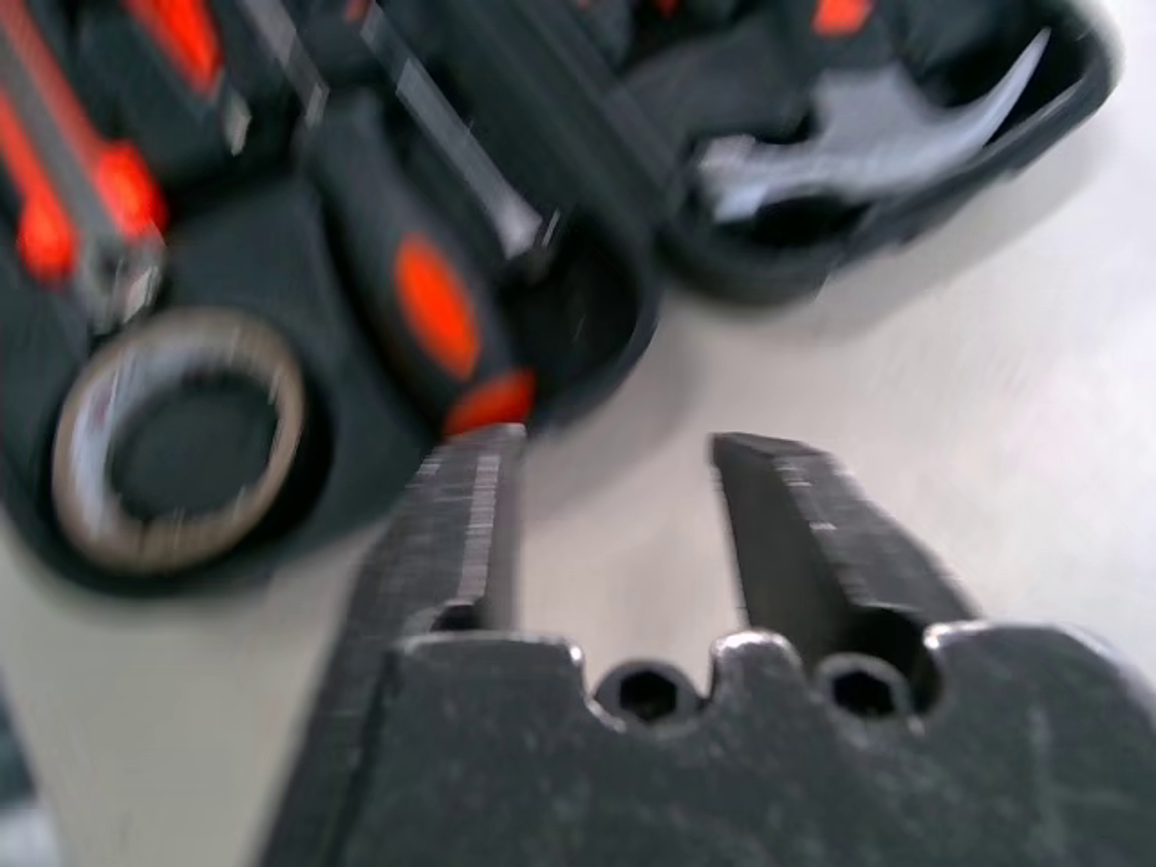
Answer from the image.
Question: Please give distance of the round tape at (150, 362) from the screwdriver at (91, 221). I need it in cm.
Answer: 4.3

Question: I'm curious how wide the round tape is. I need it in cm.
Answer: 5.7

